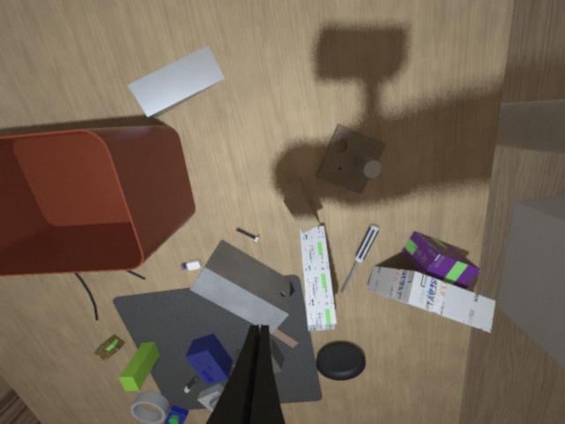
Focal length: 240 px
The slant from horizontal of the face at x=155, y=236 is 90 deg.
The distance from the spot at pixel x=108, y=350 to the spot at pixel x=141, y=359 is 0.10 metres.
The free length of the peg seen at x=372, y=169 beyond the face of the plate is 0.07 metres.
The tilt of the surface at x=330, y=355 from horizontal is 0 deg.
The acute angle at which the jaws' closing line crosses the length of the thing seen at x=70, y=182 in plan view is 5 deg.
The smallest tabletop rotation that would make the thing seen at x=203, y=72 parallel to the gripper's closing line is 25 deg.
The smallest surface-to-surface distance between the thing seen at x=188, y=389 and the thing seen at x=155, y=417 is 0.08 metres.
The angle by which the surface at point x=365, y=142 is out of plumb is 90 deg.
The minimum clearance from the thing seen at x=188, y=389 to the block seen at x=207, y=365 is 0.06 metres.
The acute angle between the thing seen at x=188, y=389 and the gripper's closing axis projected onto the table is 53 deg.
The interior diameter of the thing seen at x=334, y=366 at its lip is 0.11 metres.
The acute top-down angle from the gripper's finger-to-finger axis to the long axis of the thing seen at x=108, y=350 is 40 deg.
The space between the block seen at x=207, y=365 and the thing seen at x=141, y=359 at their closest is 0.09 metres.
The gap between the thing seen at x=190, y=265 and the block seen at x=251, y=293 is 0.02 metres.
